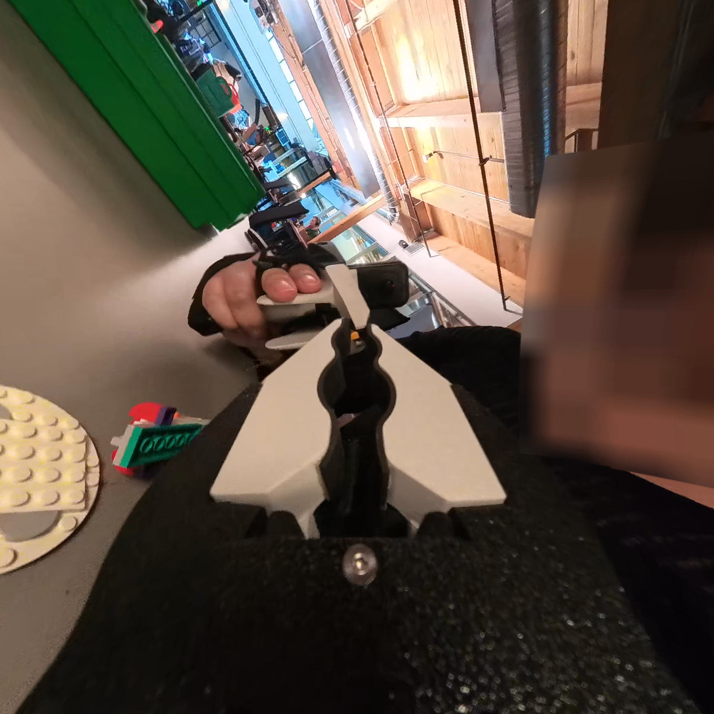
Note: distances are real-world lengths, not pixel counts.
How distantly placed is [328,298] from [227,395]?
138 millimetres

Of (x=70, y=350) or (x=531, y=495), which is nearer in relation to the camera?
(x=531, y=495)

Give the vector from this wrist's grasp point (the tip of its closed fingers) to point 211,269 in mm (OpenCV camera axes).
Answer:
(-122, -58, 99)

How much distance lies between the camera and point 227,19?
448.3cm

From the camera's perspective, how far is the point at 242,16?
14.958 ft

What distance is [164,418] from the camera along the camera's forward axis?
14.0cm

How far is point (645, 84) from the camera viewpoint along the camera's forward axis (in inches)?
67.10

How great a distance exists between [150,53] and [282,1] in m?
6.442

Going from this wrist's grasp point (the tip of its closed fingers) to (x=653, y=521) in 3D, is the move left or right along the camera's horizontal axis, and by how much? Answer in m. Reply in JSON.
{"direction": "right", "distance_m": 0.193}

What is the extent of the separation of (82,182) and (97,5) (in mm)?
226

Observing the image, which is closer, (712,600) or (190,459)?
(190,459)

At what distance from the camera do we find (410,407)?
8.7 centimetres

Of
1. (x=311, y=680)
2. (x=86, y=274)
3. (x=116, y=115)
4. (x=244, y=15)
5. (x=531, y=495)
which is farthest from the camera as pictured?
(x=244, y=15)

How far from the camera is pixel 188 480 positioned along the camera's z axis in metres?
0.067

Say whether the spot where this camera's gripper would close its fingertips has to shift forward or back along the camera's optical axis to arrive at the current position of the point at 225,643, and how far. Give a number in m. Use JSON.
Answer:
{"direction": "back", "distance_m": 0.111}

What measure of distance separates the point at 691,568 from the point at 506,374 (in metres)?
0.196

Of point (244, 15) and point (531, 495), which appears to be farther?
point (244, 15)

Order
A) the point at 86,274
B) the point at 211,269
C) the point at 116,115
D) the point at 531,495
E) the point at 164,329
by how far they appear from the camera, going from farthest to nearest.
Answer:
the point at 116,115 → the point at 211,269 → the point at 164,329 → the point at 86,274 → the point at 531,495

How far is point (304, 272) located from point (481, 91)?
3018mm

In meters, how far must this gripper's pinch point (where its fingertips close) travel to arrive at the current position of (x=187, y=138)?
0.381

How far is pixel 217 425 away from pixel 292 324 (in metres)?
0.153

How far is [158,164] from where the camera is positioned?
37.0 centimetres

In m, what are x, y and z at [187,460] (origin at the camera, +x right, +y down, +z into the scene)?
(-0.040, 0.025, 0.071)

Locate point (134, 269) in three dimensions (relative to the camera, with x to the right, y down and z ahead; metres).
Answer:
(-0.174, -0.068, 0.234)

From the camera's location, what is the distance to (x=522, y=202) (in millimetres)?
2572

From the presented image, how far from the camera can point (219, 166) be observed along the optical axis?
0.376 metres

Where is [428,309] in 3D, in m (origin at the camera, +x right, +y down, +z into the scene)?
(0.883, -0.581, 3.697)
